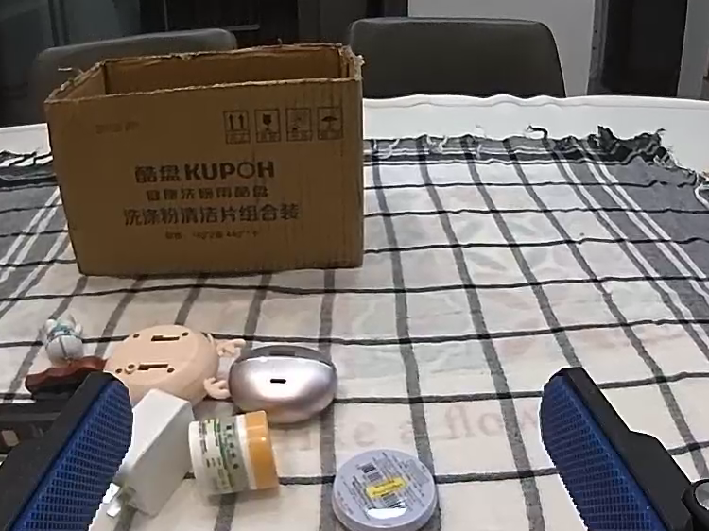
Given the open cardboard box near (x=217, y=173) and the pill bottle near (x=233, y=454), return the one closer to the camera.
pill bottle
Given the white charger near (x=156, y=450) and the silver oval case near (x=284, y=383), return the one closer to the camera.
white charger
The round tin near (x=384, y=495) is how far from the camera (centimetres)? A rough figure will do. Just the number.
25
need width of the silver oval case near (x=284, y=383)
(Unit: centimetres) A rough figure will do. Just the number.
6
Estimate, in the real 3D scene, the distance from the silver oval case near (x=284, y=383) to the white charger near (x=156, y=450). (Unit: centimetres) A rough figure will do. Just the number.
8
